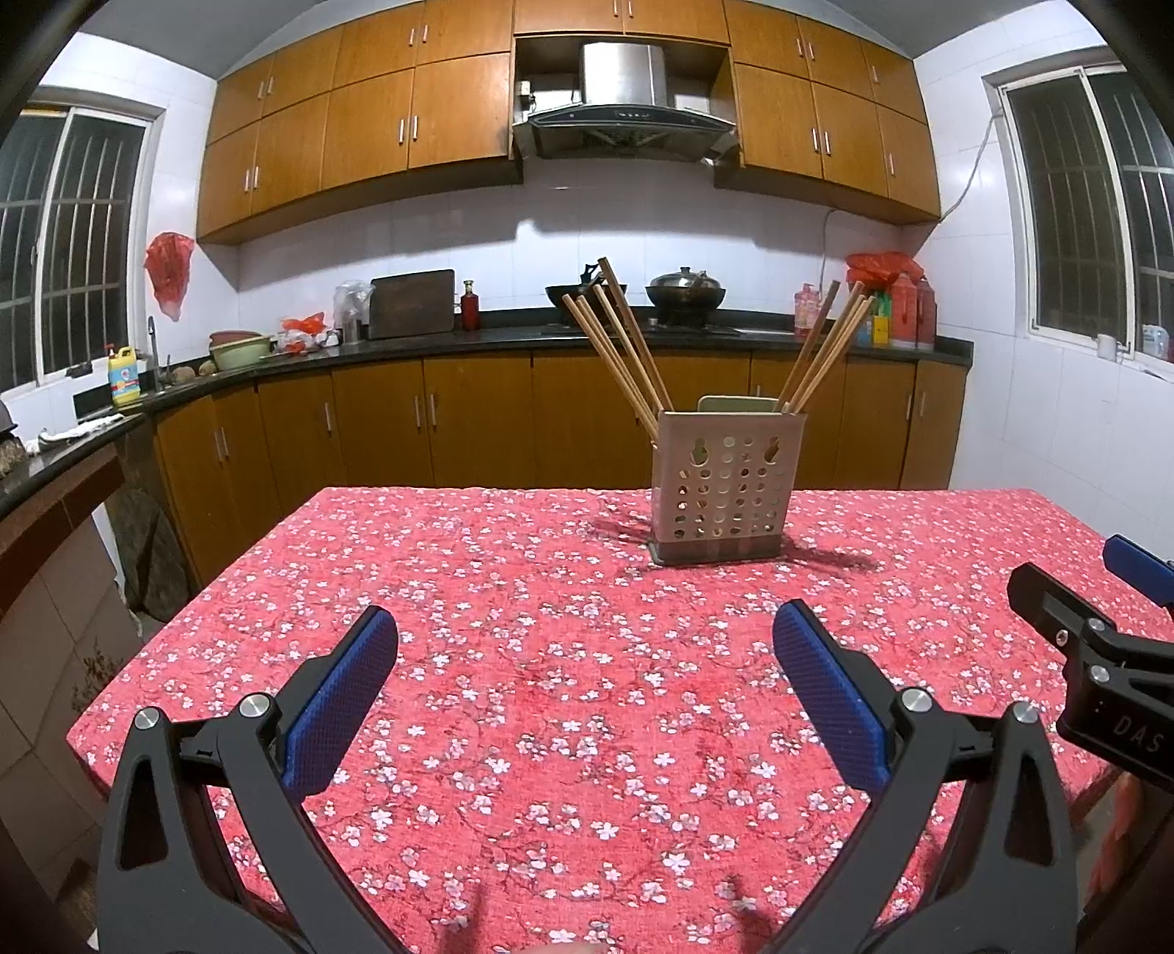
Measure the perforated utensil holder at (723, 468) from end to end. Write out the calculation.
Real size ≈ 15.4 cm
Endpoints: (723, 561), (731, 398)
Size in pixels = √((731 − 723)² + (561 − 398)²) = 163 px
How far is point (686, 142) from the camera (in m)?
1.471
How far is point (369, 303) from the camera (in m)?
1.811
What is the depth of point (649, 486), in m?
1.615
